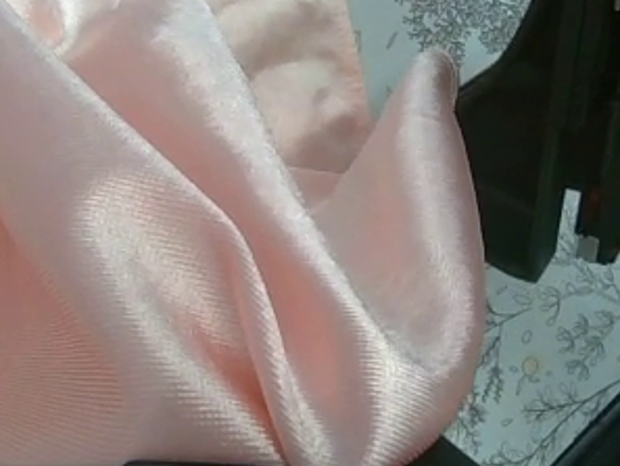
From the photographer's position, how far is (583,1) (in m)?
0.203

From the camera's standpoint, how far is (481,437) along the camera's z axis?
0.363 m

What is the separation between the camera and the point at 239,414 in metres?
0.096

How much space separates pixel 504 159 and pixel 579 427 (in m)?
0.197

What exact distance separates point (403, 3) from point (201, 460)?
301 millimetres

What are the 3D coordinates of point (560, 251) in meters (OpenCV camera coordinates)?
(0.118, 0.009, 0.384)

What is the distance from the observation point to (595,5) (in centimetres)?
20.2

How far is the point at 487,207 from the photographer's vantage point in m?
0.253

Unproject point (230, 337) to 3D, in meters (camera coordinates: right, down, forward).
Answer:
(-0.011, 0.015, 0.119)

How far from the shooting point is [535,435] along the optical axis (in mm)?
376

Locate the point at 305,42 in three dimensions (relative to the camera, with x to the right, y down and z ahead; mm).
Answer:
(-2, -77, 332)

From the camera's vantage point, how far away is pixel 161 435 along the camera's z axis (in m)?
0.091

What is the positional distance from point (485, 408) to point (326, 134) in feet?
0.464

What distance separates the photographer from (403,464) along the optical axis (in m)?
0.081

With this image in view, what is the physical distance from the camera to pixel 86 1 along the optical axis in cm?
26.7
